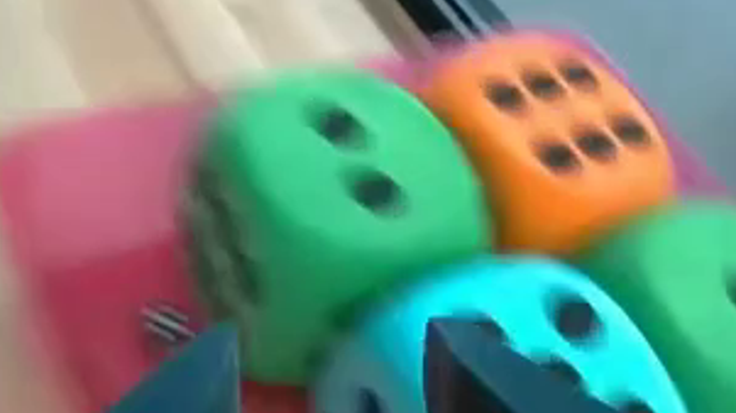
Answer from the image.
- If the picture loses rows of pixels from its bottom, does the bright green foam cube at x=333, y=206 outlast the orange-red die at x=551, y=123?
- no
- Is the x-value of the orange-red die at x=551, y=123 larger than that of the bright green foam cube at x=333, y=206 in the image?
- yes
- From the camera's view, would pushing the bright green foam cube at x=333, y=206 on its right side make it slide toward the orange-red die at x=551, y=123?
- no
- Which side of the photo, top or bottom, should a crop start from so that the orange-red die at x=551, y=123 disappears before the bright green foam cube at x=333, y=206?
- top
